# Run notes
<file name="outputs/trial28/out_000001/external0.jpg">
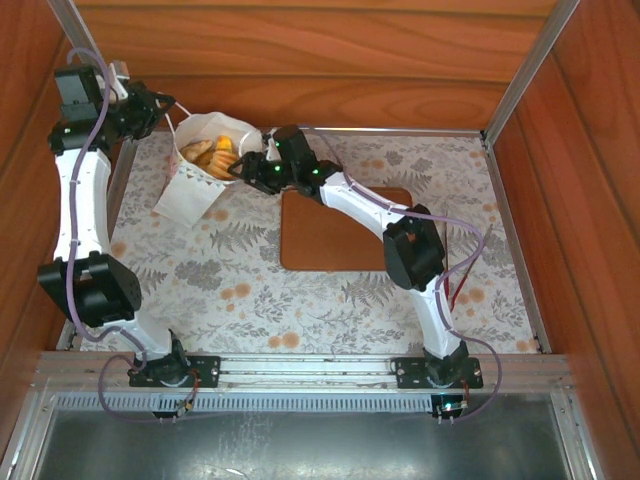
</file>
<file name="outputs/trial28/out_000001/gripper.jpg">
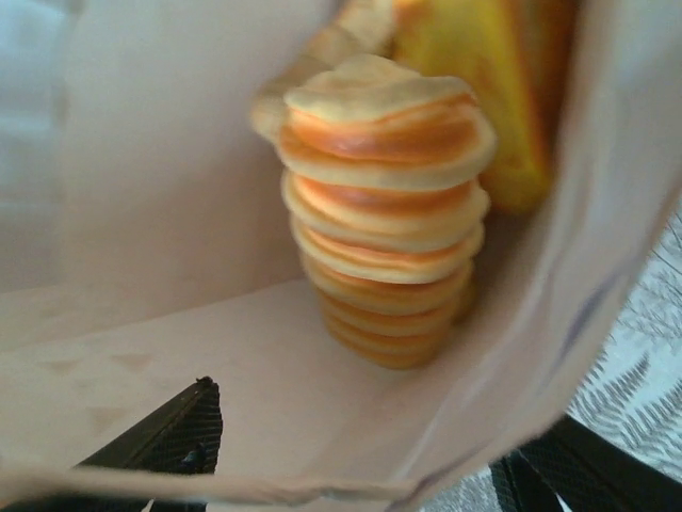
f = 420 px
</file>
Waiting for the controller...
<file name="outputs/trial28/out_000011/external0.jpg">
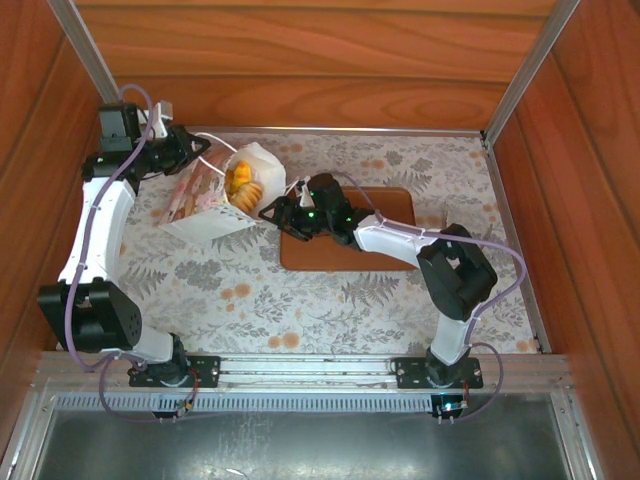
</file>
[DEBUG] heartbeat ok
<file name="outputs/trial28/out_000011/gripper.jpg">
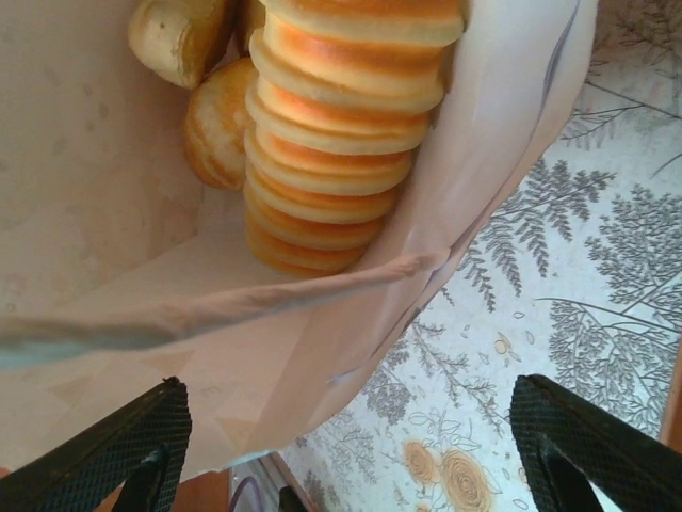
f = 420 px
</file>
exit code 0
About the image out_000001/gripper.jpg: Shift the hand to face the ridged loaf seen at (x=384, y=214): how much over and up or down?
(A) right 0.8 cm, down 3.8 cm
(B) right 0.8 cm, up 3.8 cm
B

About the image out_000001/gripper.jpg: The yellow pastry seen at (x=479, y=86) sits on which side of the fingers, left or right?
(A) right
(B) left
A

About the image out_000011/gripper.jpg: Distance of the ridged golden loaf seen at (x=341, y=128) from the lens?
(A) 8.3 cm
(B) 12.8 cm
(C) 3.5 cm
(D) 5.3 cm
B

